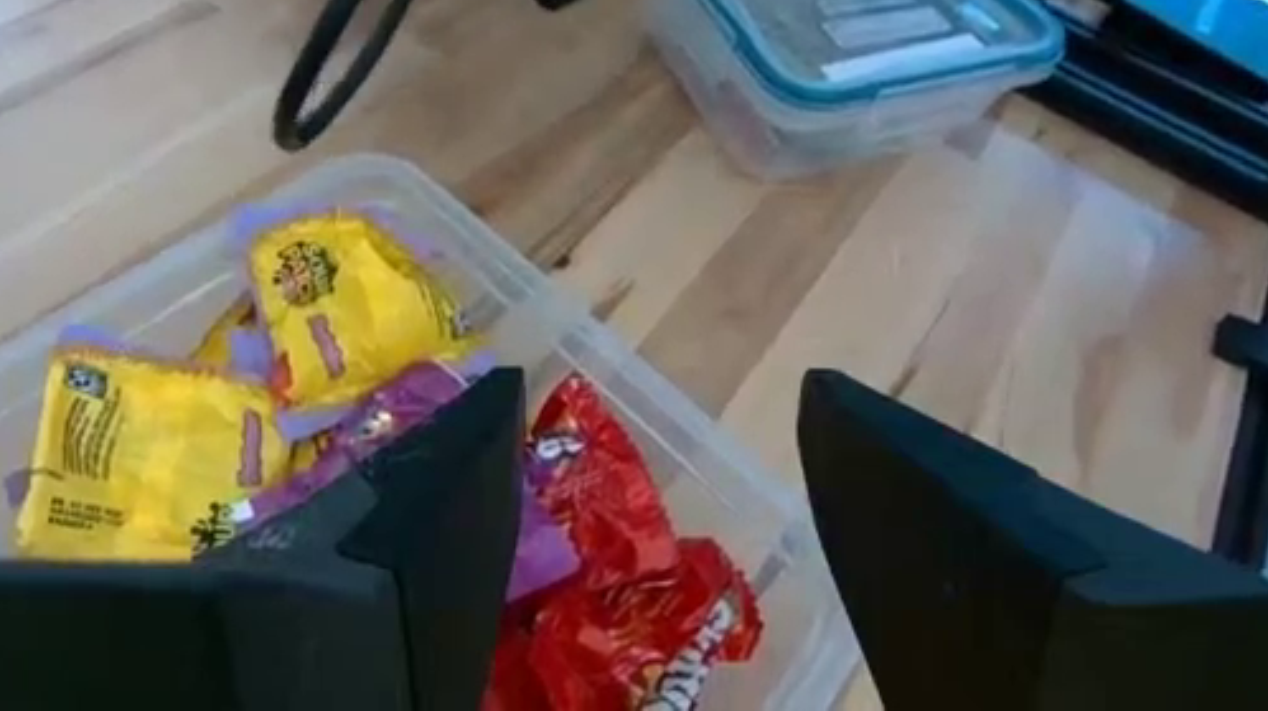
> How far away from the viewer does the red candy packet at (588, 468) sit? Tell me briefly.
It's 260 mm away.
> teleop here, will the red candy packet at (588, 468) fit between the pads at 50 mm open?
yes
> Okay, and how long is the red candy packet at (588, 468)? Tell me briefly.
Estimated 66 mm.
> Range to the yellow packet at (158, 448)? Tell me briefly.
The camera is 248 mm from the yellow packet at (158, 448).
